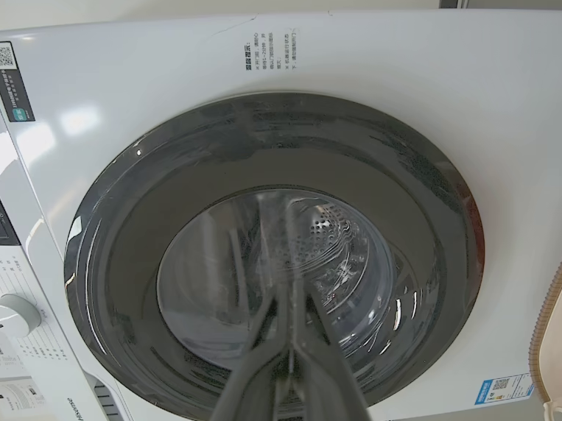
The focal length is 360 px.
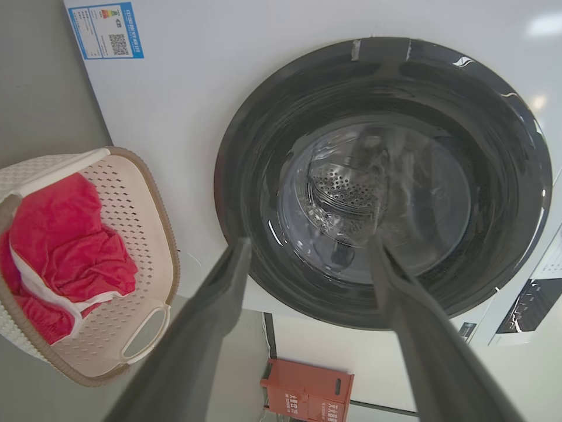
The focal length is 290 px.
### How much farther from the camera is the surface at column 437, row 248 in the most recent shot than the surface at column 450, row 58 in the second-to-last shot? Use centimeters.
8.3 centimetres

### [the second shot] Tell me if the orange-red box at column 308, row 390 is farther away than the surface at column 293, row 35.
yes

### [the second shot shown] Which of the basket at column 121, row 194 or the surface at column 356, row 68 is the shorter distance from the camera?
the surface at column 356, row 68

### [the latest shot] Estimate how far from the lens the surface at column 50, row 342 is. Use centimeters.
39.2 centimetres

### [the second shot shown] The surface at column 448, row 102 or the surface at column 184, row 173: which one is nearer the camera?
the surface at column 448, row 102

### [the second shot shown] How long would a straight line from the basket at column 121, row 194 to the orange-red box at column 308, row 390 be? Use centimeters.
186.0 centimetres

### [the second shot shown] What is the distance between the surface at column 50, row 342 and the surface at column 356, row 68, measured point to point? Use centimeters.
53.4 centimetres

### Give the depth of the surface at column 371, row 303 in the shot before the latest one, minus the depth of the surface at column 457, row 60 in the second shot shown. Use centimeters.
15.1 centimetres

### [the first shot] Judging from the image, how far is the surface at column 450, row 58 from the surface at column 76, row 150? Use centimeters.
39.0 centimetres

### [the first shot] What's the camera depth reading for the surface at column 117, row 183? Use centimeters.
34.8 centimetres

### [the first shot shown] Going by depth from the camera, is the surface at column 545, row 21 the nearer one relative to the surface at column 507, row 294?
yes

